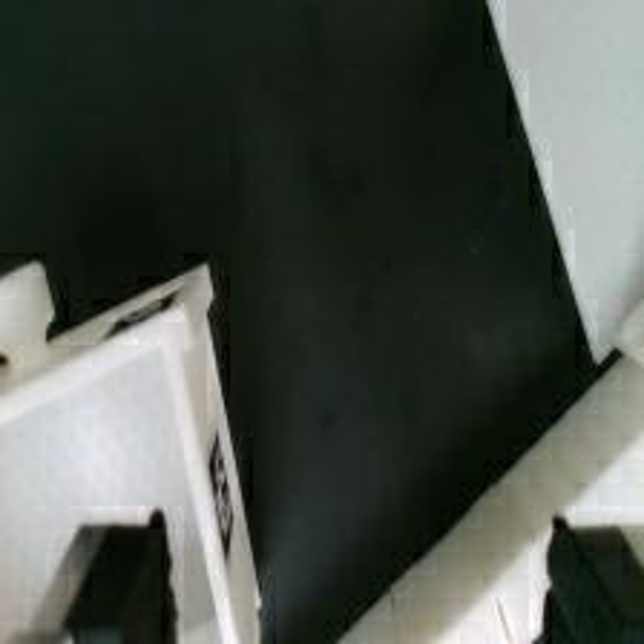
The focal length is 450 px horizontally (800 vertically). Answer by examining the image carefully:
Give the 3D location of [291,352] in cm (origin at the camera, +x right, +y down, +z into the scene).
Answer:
(-1.4, 0.8, 18.1)

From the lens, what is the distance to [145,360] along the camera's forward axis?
173 mm

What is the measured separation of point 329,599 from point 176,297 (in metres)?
0.100

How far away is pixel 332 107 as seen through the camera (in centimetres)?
17.1

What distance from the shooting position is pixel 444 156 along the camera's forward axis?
0.583 ft

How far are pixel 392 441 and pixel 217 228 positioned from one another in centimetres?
8.6

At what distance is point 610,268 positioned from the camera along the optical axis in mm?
190

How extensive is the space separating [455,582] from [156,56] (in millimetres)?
159

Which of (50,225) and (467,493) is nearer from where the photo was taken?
(50,225)

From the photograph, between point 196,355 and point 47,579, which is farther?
point 47,579

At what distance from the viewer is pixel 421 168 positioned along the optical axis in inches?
6.98

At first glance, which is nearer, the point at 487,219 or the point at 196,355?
the point at 196,355

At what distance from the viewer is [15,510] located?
17.5 cm

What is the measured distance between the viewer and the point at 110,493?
0.178m

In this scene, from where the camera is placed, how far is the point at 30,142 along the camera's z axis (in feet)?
0.529

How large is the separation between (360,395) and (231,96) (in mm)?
83

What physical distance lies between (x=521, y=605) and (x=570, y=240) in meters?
0.085

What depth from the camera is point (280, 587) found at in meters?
0.193

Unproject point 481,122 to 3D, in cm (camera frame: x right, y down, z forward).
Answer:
(6.0, -4.3, 17.7)

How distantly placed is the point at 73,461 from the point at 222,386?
0.058 metres

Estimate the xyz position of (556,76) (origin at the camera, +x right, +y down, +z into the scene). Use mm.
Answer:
(90, -53, 178)
